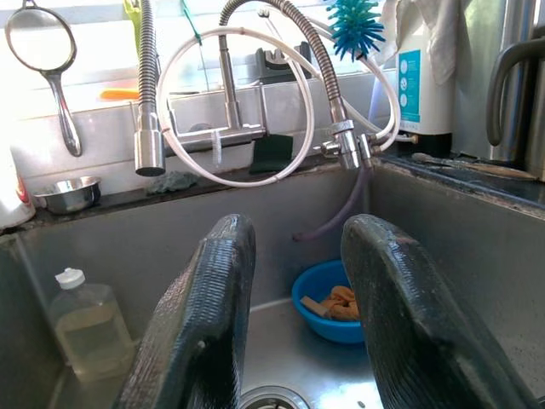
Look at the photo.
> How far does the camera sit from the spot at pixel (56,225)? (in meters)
0.447 m
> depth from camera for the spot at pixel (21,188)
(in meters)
0.444 m
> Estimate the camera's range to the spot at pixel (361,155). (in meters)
0.372 m
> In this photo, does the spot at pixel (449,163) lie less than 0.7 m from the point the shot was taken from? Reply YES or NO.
YES
